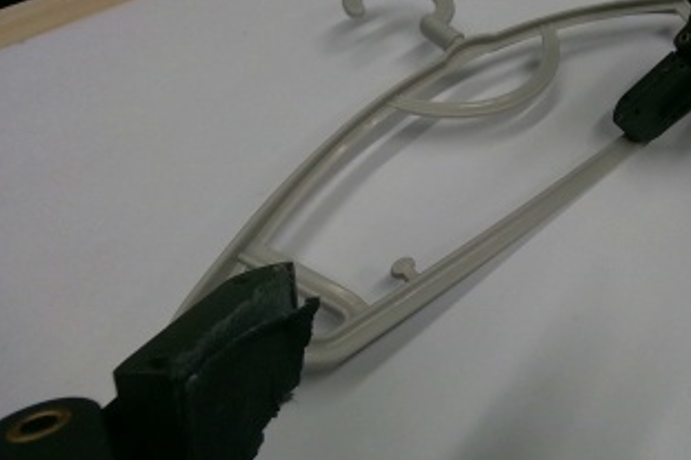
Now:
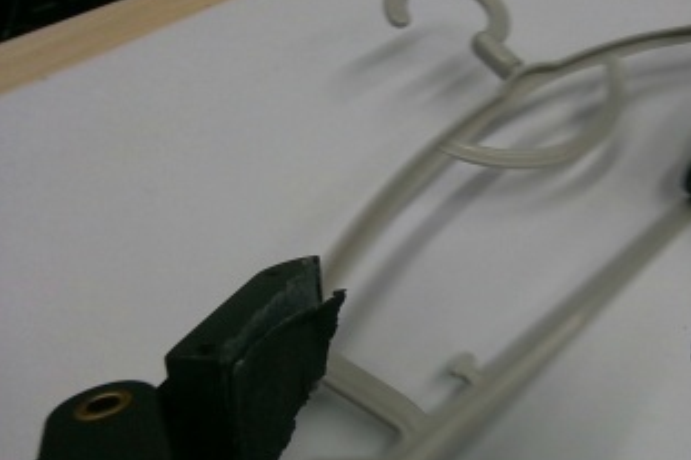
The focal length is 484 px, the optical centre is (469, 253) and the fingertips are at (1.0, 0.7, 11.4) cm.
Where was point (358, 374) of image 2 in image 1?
[310, 273]
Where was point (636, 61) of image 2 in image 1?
[572, 32]
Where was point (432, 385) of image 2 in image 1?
[375, 283]
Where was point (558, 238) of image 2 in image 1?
[495, 171]
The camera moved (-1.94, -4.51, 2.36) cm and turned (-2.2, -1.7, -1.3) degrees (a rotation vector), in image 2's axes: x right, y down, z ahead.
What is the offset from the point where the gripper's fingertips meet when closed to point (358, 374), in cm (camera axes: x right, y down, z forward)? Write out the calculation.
Same point in image 1: (310, 273)
Lens distortion: small
With the camera's turn undone = (310, 273) rotated by (2.2, 1.7, 1.3) degrees = (326, 251)
Disparity in y = 251 - 374 = -123 px
Pixels from centre = 251 - 253 = -2 px
Depth = (focal length · move down - pixels from centre · move ahead) / disparity = (484 · (-4.51) - (-2) · 2.36) / (-123) = (-2182.84 - (-4.72)) / (-123) = -2178.12 / (-123) = 17.7 cm
Right of the camera = (x - centre x) · depth / focal length = (358 - 469) · 17.7 / 484 = -4.1 cm
Down from the camera = (y - centre y) · depth / focal length = (374 - 253) · 17.7 / 484 = 4.4 cm
Offset = (right, down, depth) - fingertips = (-4.1, 4.4, 17.7) - (1.0, 0.7, 11.4) = (-5.1, 3.7, 6.3) cm
Would the fingertips close on that exact spot? no
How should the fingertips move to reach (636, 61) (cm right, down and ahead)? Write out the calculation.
Same point in image 1: (572, 32)
Lens distortion: small
With the camera's turn undone = (572, 32) rotated by (2.2, 1.7, 1.3) degrees = (595, 10)
Disparity in y = 10 - 61 = -51 px
Pixels from centre = 10 - 253 = -243 px
Depth = (focal length · move down - pixels from centre · move ahead) / disparity = (484 · (-4.51) - (-243) · 2.36) / (-51) = (-2182.84 - (-573.48)) / (-51) = -1609.36 / (-51) = 31.6 cm
Right of the camera ≈ 11.0 cm
Down from the camera ≈ -12.7 cm
Offset = (right, down, depth) - fingertips = (11.0, -12.7, 31.6) - (1.0, 0.7, 11.4) = (10.0, -13.4, 20.2) cm
Would the fingertips close on that exact spot? no
